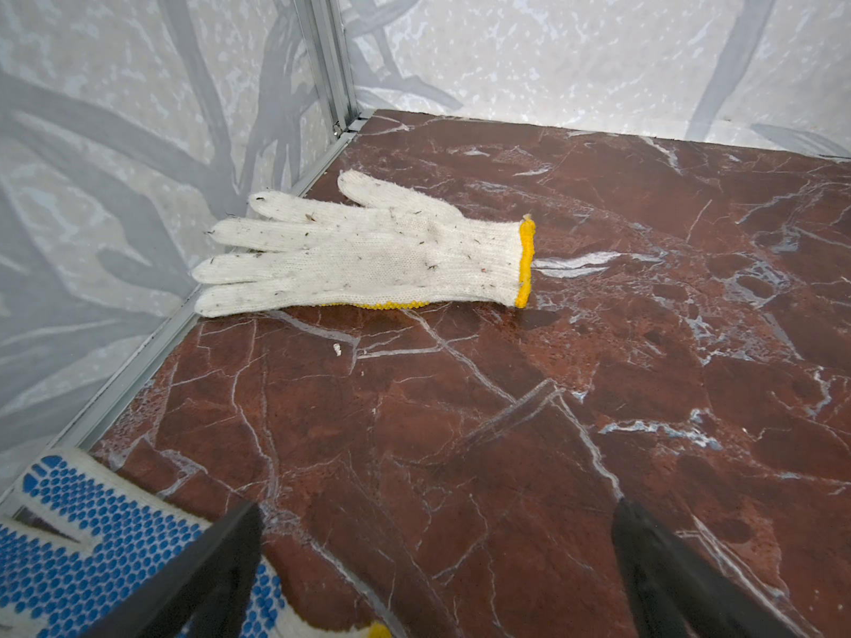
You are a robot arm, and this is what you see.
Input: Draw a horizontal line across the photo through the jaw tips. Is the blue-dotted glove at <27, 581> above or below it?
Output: In the photo, the blue-dotted glove at <27, 581> is below the jaw tips.
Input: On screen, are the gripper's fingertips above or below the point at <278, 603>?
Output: In the camera image, the gripper's fingertips are above the point at <278, 603>.
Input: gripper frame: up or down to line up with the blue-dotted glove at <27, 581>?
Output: The gripper should go down.
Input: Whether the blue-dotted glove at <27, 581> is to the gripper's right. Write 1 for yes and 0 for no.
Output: 0
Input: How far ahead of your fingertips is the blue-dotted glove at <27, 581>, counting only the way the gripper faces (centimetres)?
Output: The blue-dotted glove at <27, 581>: 2.1 cm.
